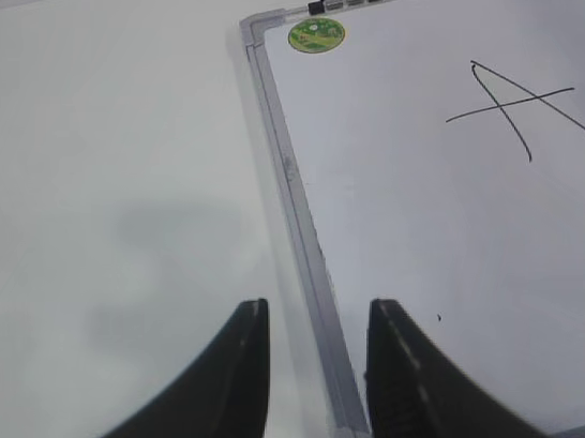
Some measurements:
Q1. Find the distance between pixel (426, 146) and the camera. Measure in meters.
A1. About 0.406 meters

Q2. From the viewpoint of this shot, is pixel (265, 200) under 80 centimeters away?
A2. Yep

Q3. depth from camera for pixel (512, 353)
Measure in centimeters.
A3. About 30.6 centimeters

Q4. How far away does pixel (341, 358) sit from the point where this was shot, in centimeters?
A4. About 31.7 centimeters

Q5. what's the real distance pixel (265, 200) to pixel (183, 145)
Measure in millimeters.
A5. About 97 millimeters

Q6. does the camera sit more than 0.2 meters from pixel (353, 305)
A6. Yep

